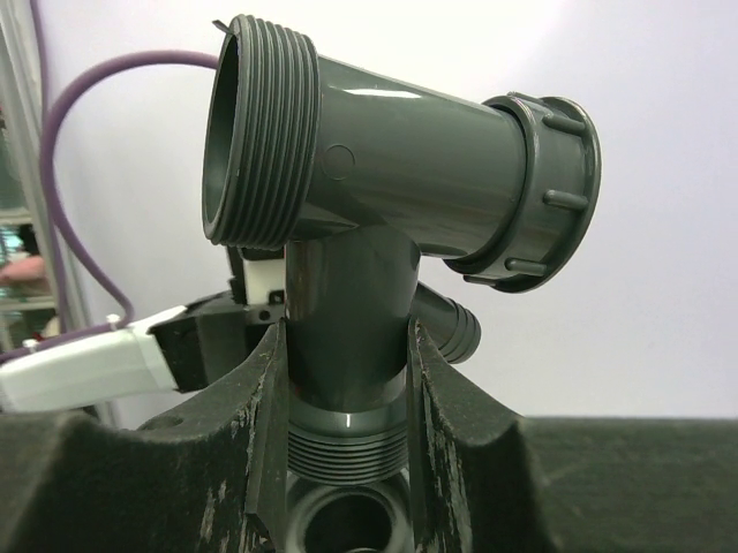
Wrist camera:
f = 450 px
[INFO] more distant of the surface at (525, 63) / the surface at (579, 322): the surface at (579, 322)
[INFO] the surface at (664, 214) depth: 64.0 centimetres
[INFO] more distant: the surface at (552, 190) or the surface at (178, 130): the surface at (178, 130)
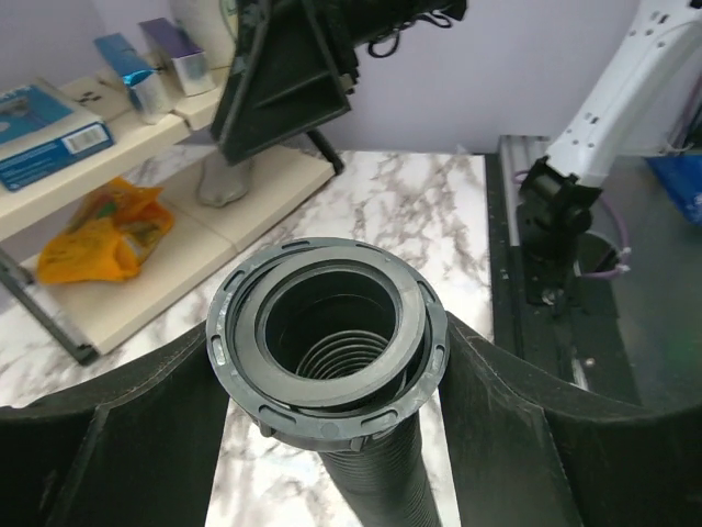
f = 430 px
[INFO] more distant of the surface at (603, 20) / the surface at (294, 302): the surface at (603, 20)
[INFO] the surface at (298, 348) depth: 15.7 centimetres
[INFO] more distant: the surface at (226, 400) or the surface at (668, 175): the surface at (668, 175)
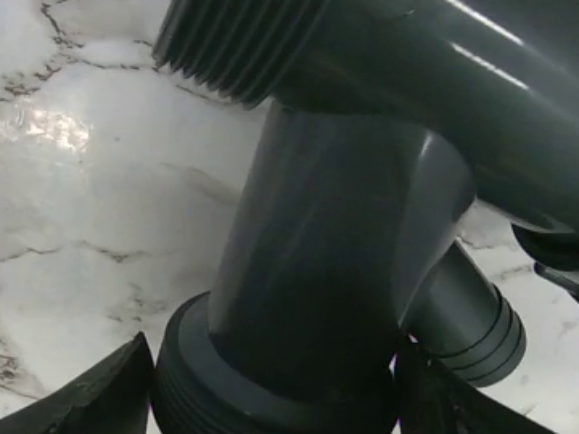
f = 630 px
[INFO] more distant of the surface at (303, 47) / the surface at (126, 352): the surface at (126, 352)
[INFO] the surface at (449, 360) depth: 13.5 centimetres
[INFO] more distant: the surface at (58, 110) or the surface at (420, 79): the surface at (58, 110)
